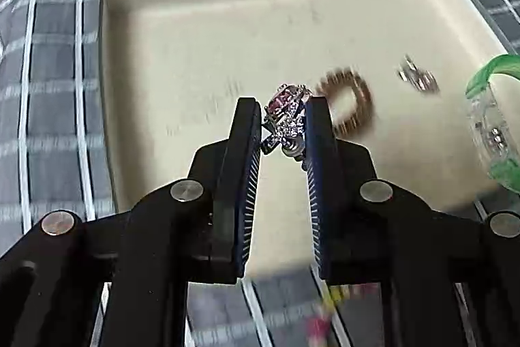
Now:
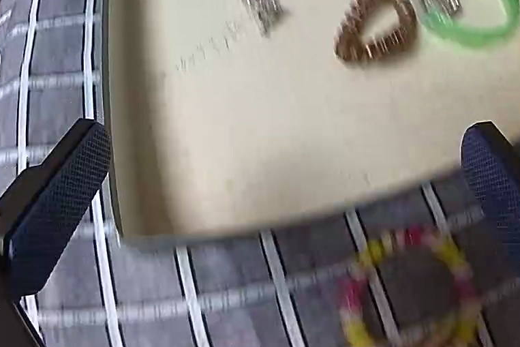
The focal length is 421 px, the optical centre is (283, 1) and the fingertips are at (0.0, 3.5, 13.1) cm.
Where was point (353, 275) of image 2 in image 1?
[318, 314]
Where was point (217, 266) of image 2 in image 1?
[206, 308]
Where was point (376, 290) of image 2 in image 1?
[336, 325]
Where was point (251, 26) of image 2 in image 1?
[227, 100]
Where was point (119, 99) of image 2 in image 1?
[117, 166]
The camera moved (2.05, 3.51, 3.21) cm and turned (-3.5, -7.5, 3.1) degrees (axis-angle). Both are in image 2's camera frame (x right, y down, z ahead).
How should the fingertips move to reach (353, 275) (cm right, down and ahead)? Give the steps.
In image 1: (318, 314)
Lens distortion: large, but it mostly cancels out here
Corrected for the turn = (318, 314) rotated by (3.5, 7.5, -3.1) degrees = (388, 278)
Shift in x = 388 - 353 = 35 px
Pixels from centre = 388 - 283 = 105 px
Depth = (focal length * move right - pixels from centre * move ahead) / shift = (421 * 2.05 - 105 * 3.21) / 35 = (863.05 - 337.05) / 35 = 526 / 35 = 15.0 cm
Right of the camera ~ 3.0 cm
Down from the camera ~ 11.6 cm
Offset = (right, down, depth) - fingertips = (3.0, 11.6, 15.0) - (0.0, 3.5, 13.1) = (3.0, 8.1, 1.9) cm
Would closing now pinch that exact spot? no
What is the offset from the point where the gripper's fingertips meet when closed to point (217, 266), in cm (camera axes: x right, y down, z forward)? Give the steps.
In image 1: (206, 308)
Lens distortion: too large to triangulate
Depth ~ 15.5 cm
Right of the camera ~ -2.9 cm
Down from the camera ~ 11.4 cm
Offset = (right, down, depth) - fingertips = (-2.9, 11.4, 15.5) - (0.0, 3.5, 13.1) = (-2.9, 7.9, 2.4) cm
Would closing now pinch that exact spot? no
